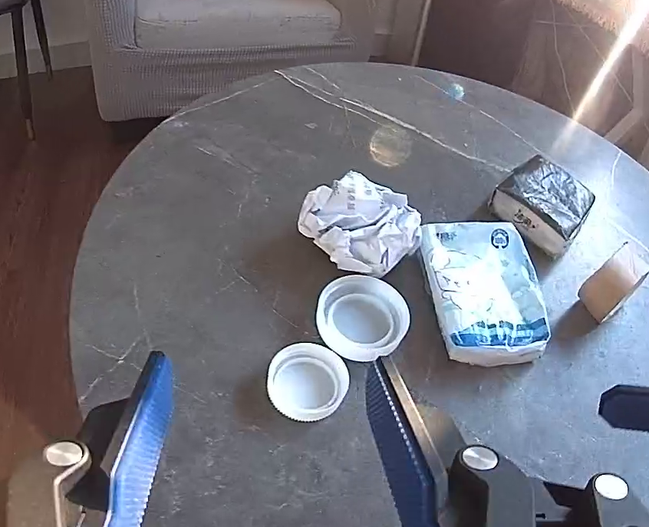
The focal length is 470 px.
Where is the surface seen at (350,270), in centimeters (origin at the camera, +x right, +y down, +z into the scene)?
(1.2, 0.3, 22.0)

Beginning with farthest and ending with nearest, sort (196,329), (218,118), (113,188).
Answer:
(218,118), (113,188), (196,329)

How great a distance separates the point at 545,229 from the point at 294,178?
0.502ft

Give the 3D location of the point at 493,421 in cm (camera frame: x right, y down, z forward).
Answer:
(7.5, 6.8, 18.8)

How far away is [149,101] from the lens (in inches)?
39.68

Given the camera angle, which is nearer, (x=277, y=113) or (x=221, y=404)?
(x=221, y=404)

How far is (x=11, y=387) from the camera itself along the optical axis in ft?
2.12

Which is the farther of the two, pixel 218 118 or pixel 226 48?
pixel 226 48

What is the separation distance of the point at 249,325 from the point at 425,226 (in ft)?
0.34

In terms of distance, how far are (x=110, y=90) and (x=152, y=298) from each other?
37.67 inches

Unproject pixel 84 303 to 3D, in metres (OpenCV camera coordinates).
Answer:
(-0.108, 0.019, 0.194)

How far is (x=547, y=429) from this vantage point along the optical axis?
18.7 centimetres

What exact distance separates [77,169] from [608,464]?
1.18m

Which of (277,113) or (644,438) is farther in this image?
(277,113)

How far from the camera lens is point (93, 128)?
3.803 feet

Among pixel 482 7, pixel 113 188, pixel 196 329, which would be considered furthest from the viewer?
pixel 482 7

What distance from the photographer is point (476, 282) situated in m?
0.22

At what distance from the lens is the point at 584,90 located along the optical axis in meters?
1.36

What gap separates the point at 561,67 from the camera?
4.715 ft

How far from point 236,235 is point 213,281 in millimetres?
34

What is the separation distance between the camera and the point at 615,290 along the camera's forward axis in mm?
214

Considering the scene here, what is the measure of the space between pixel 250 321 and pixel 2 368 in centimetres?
70.7

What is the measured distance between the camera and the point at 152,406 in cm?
9.6
